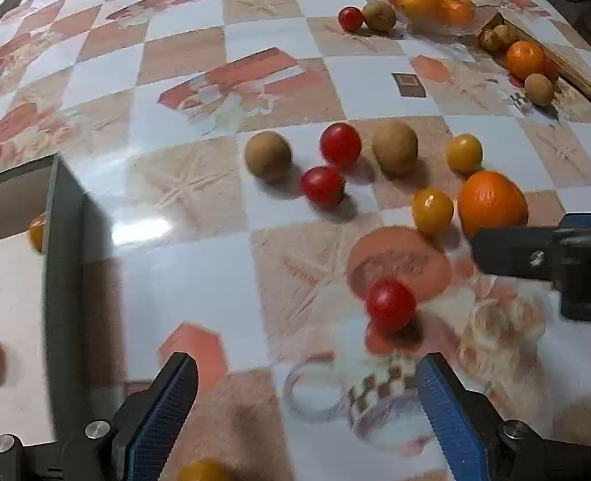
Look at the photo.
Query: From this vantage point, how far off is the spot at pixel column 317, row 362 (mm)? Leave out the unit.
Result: 144
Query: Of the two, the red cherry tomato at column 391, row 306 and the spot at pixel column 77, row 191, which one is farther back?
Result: spot at pixel column 77, row 191
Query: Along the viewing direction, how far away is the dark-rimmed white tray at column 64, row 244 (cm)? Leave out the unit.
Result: 14.4
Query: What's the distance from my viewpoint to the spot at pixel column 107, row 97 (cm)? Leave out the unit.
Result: 21.2
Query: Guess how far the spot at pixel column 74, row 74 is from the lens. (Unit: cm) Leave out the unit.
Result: 22.7
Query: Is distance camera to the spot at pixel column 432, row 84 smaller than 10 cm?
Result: Nope
